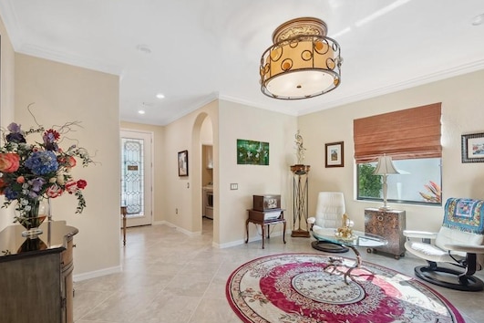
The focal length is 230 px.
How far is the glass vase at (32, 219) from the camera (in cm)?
163.1
